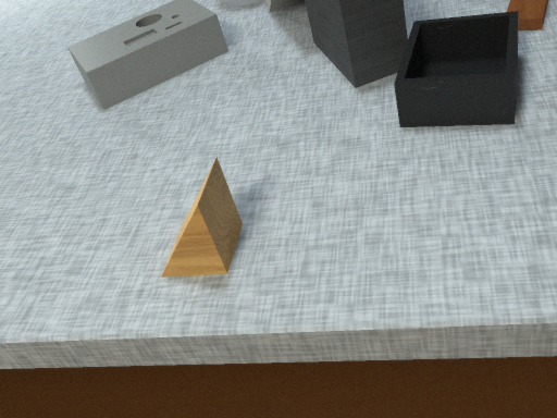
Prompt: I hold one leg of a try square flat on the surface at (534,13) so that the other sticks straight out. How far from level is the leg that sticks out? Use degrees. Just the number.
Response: 89

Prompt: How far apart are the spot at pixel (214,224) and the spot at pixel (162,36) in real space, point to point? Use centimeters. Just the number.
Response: 28.1

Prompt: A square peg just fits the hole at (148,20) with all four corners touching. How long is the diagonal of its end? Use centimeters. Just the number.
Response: 2.8

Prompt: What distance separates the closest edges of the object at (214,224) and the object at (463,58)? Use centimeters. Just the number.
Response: 13.2

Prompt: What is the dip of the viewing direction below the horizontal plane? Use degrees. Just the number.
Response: 39

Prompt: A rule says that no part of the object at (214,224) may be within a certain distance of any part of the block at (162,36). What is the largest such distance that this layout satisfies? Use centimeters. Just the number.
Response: 21.6

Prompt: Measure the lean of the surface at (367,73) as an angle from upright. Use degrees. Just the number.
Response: 0

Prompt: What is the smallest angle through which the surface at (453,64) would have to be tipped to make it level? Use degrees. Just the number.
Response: 2

